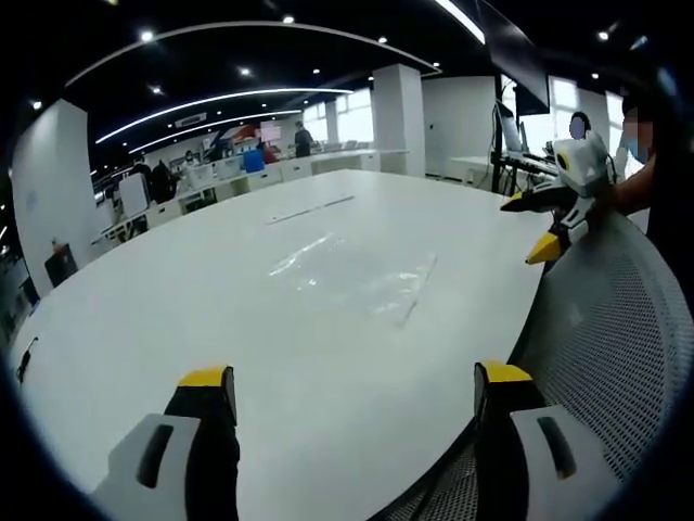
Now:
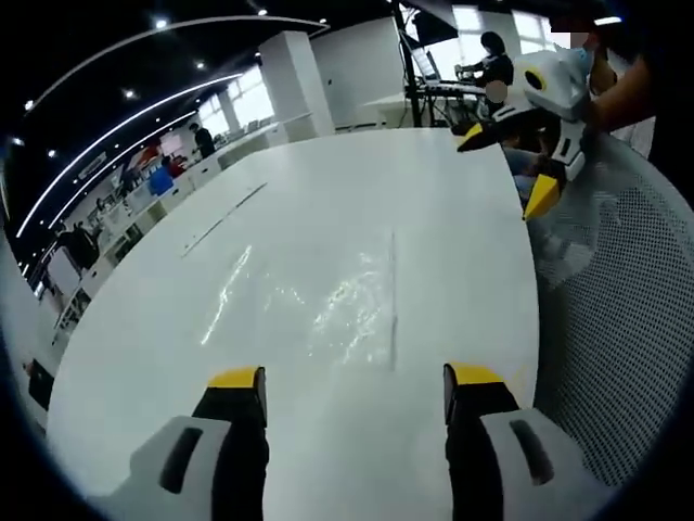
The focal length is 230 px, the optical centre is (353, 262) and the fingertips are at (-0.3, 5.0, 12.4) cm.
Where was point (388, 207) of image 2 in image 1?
[439, 242]
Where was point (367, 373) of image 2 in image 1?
[378, 331]
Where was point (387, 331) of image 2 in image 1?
[405, 310]
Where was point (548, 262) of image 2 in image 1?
[544, 303]
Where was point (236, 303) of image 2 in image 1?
[296, 269]
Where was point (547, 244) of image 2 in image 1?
[548, 291]
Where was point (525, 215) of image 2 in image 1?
[528, 258]
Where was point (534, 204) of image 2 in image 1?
[536, 251]
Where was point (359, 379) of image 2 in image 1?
[372, 335]
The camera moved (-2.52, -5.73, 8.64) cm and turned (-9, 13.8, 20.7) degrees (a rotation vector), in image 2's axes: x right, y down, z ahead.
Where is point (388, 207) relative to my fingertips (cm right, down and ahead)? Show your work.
Same point in image 1: (439, 242)
Lens distortion: too large to triangulate
Estimated depth: about 34.0 cm
Right of the camera: about 5.4 cm
Down from the camera: about -8.3 cm
From the fingertips = (right, down, depth) - fingertips = (5.4, -8.3, 34.0) - (-0.3, 5.0, 12.4) = (5.7, -13.3, 21.6) cm
Between the fingers? no
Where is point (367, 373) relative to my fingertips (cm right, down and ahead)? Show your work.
Same point in image 1: (378, 331)
Lens distortion: too large to triangulate
Estimated depth: about 17.1 cm
Right of the camera: about 1.1 cm
Down from the camera: about 9.1 cm
From the fingertips = (right, down, depth) - fingertips = (1.1, 9.1, 17.1) - (-0.3, 5.0, 12.4) = (1.4, 4.1, 4.7) cm
Between the fingers? no
